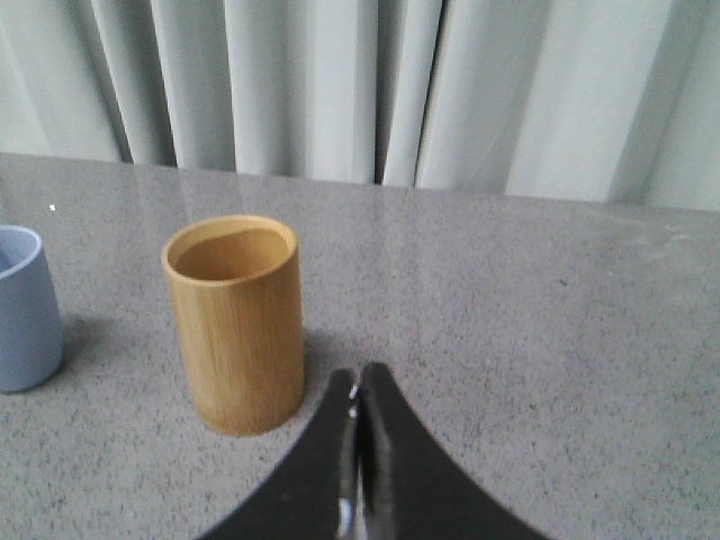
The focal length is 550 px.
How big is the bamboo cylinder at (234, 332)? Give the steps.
Physical size ~ 14.5 cm
Opposite edges: (228, 216), (240, 435)
Size in pixels = sqrt((240 - 228)**2 + (435 - 216)**2) = 219 px
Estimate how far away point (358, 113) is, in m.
0.676
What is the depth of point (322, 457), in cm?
7.9
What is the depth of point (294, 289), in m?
0.338
